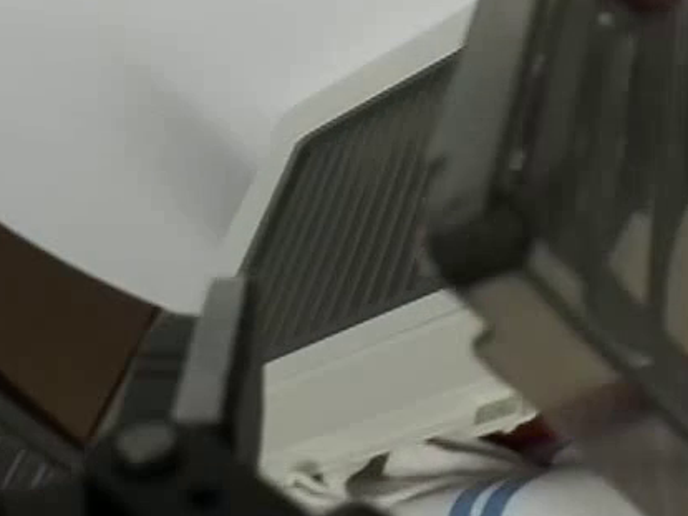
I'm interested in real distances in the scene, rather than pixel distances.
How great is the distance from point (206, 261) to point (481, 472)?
0.504m

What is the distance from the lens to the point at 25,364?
146.7 cm

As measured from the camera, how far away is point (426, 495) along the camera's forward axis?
0.442 m

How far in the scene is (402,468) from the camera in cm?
46.3

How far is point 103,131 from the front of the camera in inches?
33.35

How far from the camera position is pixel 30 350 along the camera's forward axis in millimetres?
1476

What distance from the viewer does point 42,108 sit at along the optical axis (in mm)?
850

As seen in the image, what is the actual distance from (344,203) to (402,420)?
0.193m

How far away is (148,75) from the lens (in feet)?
2.615

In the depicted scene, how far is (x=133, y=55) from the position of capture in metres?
0.789

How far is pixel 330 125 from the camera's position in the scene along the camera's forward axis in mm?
708

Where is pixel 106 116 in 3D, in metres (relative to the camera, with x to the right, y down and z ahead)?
(-0.163, -0.098, 0.836)

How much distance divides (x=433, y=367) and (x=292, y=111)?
0.343m

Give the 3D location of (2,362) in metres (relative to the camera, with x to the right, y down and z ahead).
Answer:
(-0.399, 0.121, 1.443)

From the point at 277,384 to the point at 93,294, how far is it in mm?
1077

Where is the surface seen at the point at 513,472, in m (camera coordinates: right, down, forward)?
(0.058, 0.073, 0.420)
